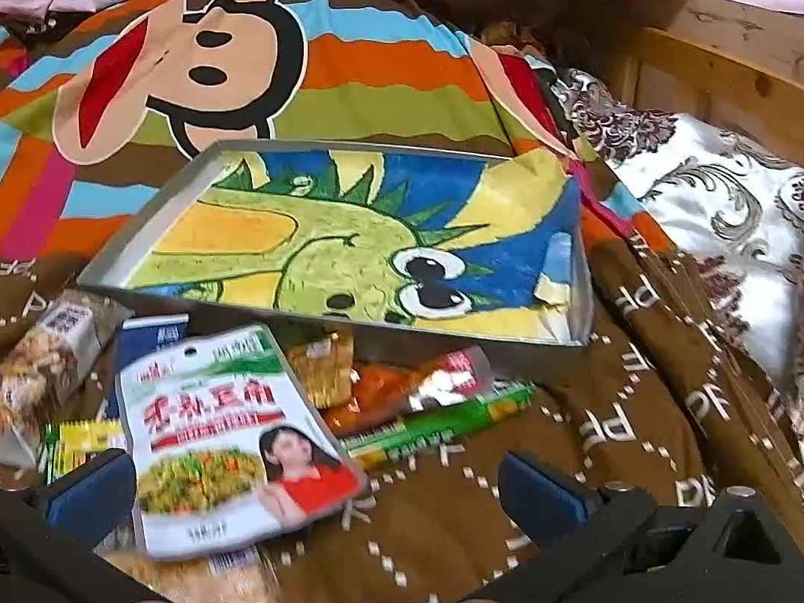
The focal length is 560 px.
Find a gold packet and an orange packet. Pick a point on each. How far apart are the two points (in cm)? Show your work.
Gold packet: at (326, 368), depth ≈ 30.1 cm
Orange packet: at (409, 391), depth ≈ 26.5 cm
Gap in the image plane ≈ 4.0 cm
Depth gap = 30.1 - 26.5 = 3.6 cm
Total distance = √(gap in the image plane² + depth gap²) = √(4.0² + 3.6²) = 5.4 cm
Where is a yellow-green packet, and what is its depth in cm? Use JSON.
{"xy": [79, 439], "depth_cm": 26.6}
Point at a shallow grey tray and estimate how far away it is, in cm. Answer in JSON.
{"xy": [585, 289], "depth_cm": 33.0}
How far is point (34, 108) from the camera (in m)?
0.526
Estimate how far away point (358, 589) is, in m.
0.212
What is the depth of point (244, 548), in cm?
21.6
